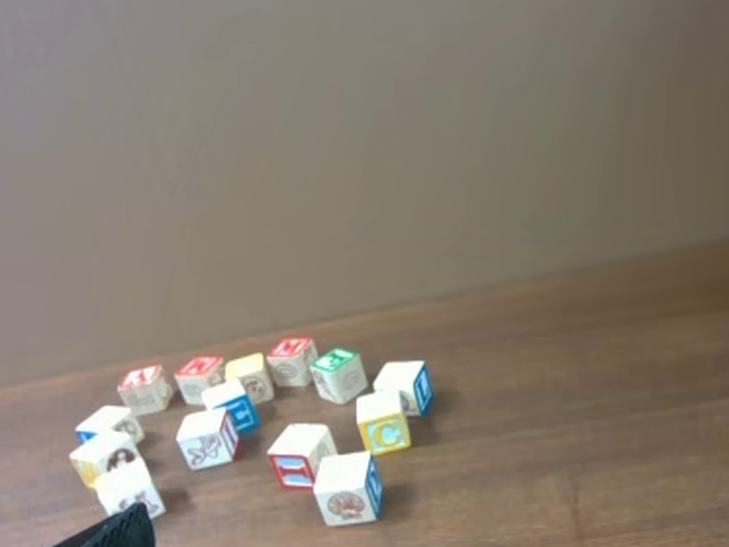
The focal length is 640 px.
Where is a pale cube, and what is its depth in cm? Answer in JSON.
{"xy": [206, 438], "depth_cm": 44.9}
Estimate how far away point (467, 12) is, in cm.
54.3
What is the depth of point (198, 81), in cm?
55.2
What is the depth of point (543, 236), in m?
0.63
